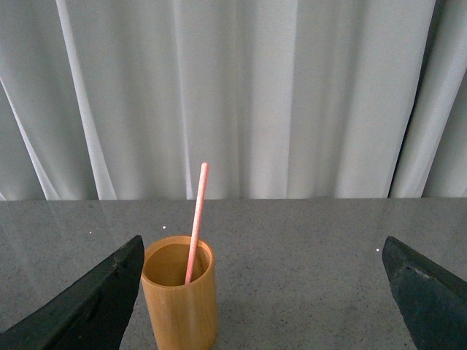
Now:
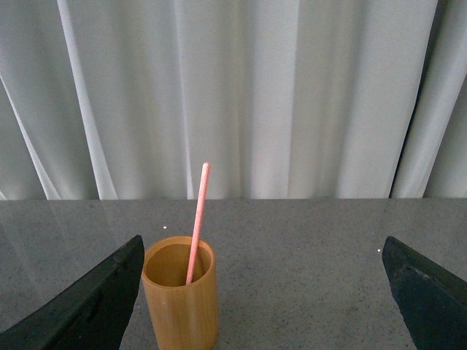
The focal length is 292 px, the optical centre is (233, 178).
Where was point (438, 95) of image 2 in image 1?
[437, 95]
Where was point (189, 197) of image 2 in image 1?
[188, 197]
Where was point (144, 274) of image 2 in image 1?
[143, 274]
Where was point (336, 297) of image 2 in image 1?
[335, 296]
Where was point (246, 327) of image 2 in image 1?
[246, 326]
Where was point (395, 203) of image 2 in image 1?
[394, 203]
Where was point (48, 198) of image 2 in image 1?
[47, 199]
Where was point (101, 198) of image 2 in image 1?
[100, 199]
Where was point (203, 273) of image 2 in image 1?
[202, 272]
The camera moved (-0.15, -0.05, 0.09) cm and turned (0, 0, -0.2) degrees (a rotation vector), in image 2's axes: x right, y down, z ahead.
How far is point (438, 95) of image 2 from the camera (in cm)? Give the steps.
In image 1: (437, 95)
Lens distortion: small
Without the rotation = (437, 95) rotated by (0, 0, 0.2) degrees = (437, 96)
Parallax in x = 437 - 438 = -1 px, too small to triangulate
Depth by eye ≈ 52.8 cm
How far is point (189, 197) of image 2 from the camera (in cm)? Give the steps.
In image 1: (188, 197)
Lens distortion: small
Without the rotation = (188, 197) rotated by (0, 0, 0.2) degrees = (188, 197)
Parallax in x = 188 - 189 = -1 px, too small to triangulate
Depth by eye ≈ 66.0 cm
